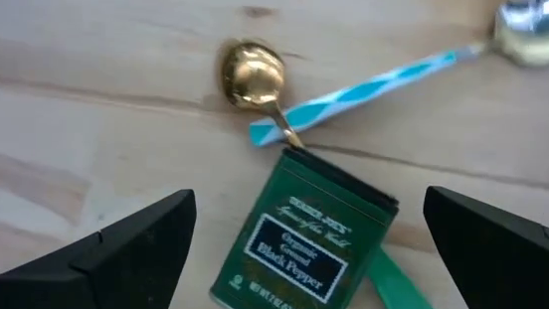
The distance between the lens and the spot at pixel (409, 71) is 0.172 m.
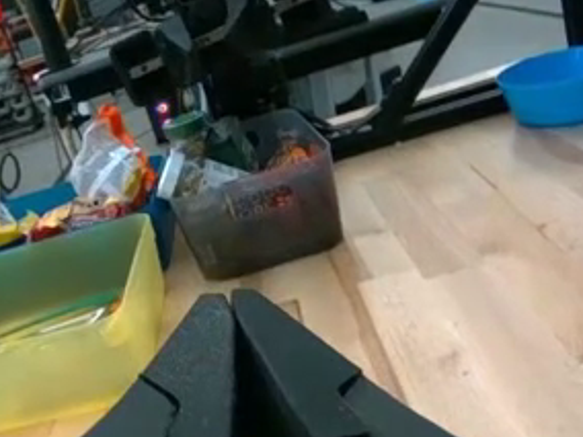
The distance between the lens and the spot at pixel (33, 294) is 0.579 m.
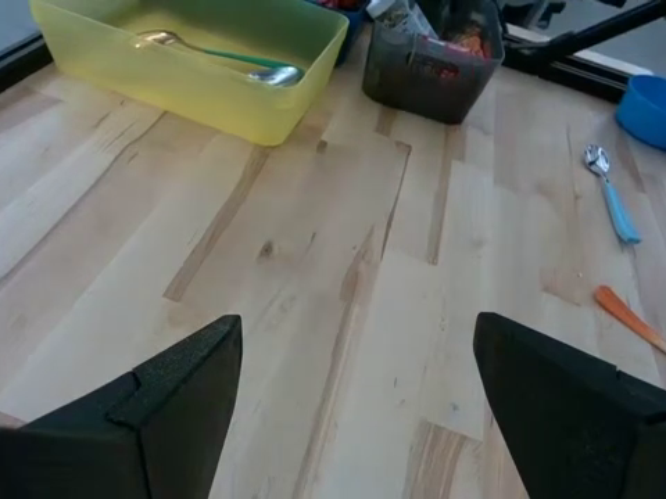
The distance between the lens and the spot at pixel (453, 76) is 0.468 m.
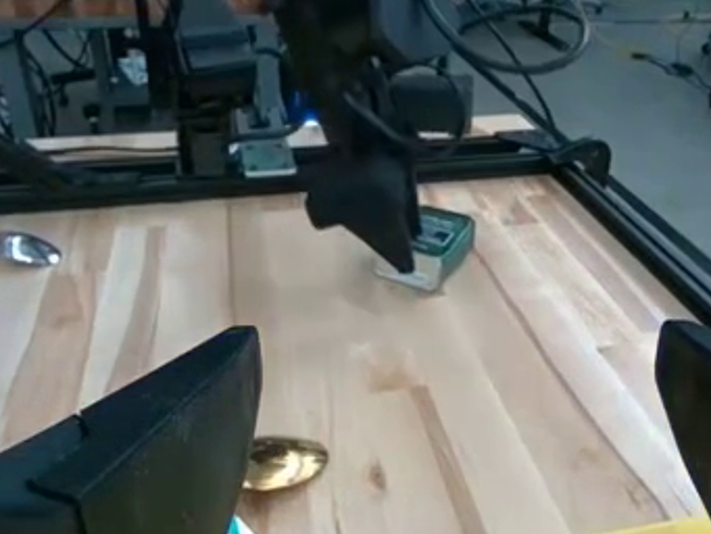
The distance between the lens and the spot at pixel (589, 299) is 0.533 m.
